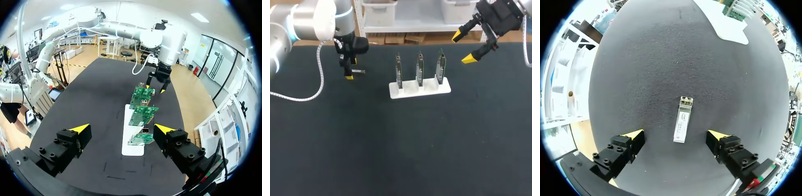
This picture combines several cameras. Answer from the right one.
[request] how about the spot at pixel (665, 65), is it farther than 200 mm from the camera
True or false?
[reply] false
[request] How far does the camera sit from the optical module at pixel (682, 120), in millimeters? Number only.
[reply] 98
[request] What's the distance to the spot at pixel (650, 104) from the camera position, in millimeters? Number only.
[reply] 107
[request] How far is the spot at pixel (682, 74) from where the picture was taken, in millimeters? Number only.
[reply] 106
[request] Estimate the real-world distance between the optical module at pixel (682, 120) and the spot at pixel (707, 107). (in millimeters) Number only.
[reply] 37
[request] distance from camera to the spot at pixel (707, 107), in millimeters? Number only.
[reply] 105
